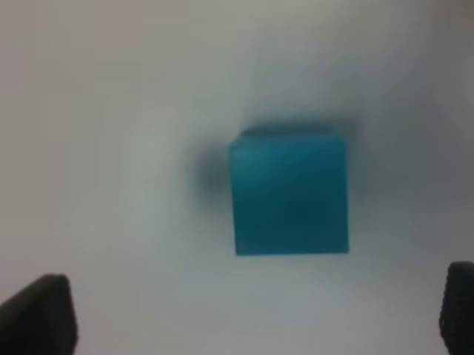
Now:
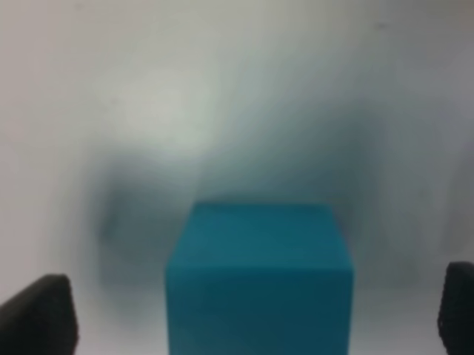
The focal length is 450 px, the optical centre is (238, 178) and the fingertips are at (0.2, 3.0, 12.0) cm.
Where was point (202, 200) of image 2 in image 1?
[248, 129]
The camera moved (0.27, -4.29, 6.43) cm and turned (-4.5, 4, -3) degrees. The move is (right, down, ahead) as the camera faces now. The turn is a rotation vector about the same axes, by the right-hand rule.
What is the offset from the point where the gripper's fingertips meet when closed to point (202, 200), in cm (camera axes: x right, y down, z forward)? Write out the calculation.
Match in image 1: (248, 129)
Lens distortion: small
With the camera's turn undone = (248, 129) rotated by (4.5, -4, 3) degrees = (220, 93)
Shift in y = 93 - 200 = -107 px
Pixels from centre = 93 - 178 = -85 px
Depth = (focal length * move down - pixels from centre * move ahead) / shift = (450 * (-4.29) - (-85) * 6.43) / (-107) = (-1930.5 - (-546.55)) / (-107) = -1383.95 / (-107) = 12.9 cm
Right of the camera = (x - centre x) * depth / focal length = (202 - 238) * 12.9 / 450 = -1.0 cm
Down from the camera = (y - centre y) * depth / focal length = (200 - 178) * 12.9 / 450 = 0.6 cm
From the fingertips = (right, down, depth) - fingertips = (-1.0, 0.6, 12.9) - (0.2, 3.0, 12.0) = (-1.2, -2.4, 0.9) cm
Would the fingertips close on that exact spot? no
